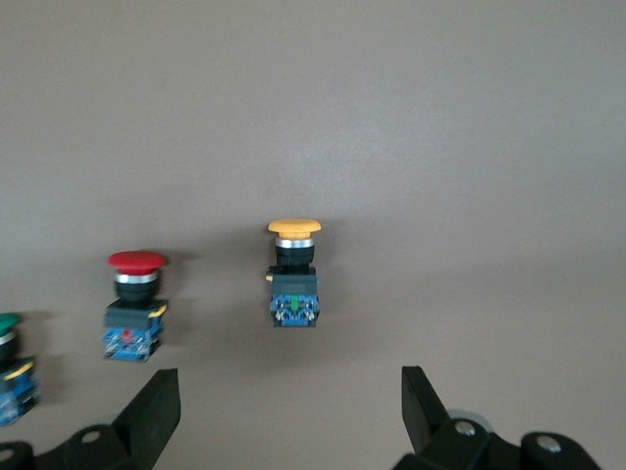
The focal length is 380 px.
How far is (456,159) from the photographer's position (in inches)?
11.90

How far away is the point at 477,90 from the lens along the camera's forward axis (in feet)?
0.97

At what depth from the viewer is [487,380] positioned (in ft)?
1.06

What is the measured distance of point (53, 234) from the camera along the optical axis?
0.30 m

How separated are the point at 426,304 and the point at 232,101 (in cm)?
22.6

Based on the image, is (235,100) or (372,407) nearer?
(235,100)

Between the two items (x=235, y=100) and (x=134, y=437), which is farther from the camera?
(x=235, y=100)

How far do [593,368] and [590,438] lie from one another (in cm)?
6.4

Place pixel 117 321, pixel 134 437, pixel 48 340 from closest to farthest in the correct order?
pixel 134 437 < pixel 117 321 < pixel 48 340

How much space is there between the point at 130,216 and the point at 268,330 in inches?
5.63

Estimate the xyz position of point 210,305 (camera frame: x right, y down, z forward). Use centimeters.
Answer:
(-8.5, 5.7, 30.9)

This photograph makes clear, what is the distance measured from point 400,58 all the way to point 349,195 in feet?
0.37

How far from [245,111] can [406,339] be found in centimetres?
22.7

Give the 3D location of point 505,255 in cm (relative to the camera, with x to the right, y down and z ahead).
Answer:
(15.7, 1.5, 31.3)

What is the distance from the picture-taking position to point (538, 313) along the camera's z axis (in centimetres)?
31.9

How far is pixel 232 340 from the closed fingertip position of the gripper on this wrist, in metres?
0.16

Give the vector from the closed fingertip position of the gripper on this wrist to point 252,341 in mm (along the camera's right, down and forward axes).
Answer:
(-41, 27, 150)

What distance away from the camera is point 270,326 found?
1.027ft

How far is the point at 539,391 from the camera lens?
327 mm

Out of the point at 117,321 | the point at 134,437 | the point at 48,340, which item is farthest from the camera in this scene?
the point at 48,340

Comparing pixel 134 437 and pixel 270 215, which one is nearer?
pixel 134 437

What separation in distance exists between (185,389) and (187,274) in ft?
0.32

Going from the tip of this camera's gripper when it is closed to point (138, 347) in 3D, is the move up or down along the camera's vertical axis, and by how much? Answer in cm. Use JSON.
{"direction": "down", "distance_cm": 2.4}

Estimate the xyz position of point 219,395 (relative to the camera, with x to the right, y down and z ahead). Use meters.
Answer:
(-0.081, 0.133, 0.317)

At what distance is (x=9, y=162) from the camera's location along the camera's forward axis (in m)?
0.29

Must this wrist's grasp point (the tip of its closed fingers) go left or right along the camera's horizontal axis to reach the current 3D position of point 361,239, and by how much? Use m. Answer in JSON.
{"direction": "right", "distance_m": 0.048}

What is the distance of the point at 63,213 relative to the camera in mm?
296
